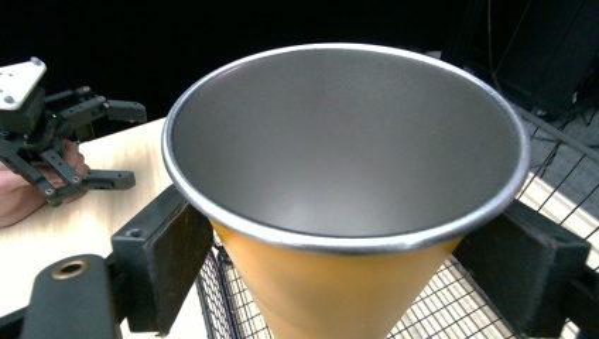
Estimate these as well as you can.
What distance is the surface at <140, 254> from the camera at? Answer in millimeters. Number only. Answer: 62
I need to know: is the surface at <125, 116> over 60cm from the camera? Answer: nope
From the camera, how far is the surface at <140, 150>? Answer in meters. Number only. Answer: 0.436
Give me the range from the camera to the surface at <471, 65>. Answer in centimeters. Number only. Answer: 153.7
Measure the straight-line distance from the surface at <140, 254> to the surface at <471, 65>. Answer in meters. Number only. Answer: 1.809
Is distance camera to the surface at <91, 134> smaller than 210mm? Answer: nope
